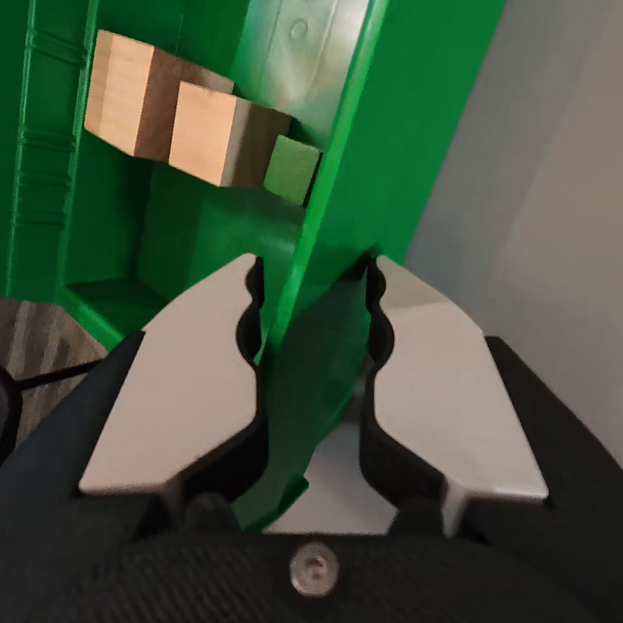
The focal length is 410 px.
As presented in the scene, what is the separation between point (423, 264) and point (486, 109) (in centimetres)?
6.6

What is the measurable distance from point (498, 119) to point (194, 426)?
155 millimetres

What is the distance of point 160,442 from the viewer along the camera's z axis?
7.2cm

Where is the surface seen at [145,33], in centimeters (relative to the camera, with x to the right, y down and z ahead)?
(-9.0, -15.1, 21.5)

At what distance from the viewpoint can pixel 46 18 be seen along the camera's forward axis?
0.608 ft

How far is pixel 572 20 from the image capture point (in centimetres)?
13.6

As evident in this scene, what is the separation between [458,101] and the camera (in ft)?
0.46

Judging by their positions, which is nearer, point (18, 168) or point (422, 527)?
point (422, 527)

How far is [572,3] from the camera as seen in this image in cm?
13.5

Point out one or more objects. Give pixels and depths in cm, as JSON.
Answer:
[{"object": "small green cube", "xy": [291, 167], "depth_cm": 17.3}]

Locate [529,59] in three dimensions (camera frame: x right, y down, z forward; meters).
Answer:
(0.080, -0.093, 0.145)

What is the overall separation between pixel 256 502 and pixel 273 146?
15.2 centimetres

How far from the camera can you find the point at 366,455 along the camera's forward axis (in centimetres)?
7.8

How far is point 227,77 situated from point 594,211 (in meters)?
0.18

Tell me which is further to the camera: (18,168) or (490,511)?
(18,168)

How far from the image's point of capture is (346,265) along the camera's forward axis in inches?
4.90

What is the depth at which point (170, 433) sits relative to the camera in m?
0.07
